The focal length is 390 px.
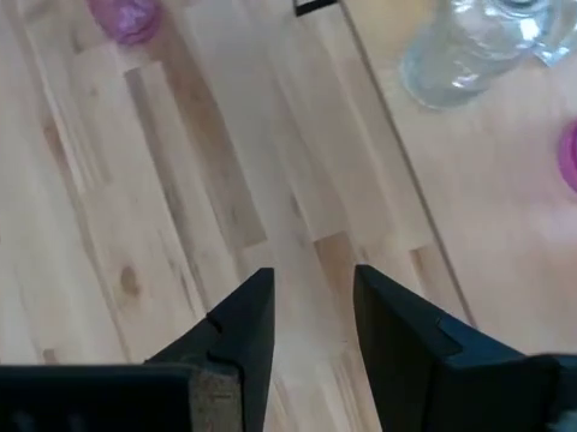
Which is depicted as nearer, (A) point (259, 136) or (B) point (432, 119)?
(B) point (432, 119)

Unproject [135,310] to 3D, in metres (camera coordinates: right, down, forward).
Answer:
(-0.163, 0.100, 0.406)

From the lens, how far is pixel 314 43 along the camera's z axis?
43.3 centimetres

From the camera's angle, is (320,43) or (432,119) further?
(320,43)

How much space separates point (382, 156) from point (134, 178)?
0.271 m

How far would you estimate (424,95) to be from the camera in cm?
26.6

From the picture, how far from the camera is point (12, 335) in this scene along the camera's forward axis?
1.318 ft

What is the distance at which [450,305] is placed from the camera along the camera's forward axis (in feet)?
1.349

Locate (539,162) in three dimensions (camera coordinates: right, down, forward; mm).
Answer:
(175, -37, 275)

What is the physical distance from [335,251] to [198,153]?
0.182m

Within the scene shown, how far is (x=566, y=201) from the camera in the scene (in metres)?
0.273

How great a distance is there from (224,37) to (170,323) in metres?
0.319

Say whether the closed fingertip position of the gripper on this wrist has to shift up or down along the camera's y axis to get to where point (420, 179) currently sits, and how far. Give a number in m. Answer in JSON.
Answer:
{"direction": "up", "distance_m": 0.044}

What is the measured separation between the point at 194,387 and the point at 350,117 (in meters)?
0.416

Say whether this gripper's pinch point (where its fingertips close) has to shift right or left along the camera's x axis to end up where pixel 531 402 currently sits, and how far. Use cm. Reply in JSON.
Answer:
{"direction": "right", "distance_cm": 1.8}

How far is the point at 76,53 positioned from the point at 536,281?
49.5cm

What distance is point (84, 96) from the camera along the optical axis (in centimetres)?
42.4

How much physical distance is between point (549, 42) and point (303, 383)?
365 millimetres

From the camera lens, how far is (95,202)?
415 mm

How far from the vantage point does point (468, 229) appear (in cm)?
27.0

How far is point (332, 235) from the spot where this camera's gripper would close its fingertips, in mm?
308

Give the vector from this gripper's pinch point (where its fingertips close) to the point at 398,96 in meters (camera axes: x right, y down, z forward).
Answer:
(0.070, -0.104, 0.168)

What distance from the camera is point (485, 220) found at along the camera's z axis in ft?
0.890

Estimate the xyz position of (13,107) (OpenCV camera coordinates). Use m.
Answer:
(-0.308, -0.122, 0.422)

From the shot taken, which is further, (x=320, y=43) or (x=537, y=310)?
(x=320, y=43)
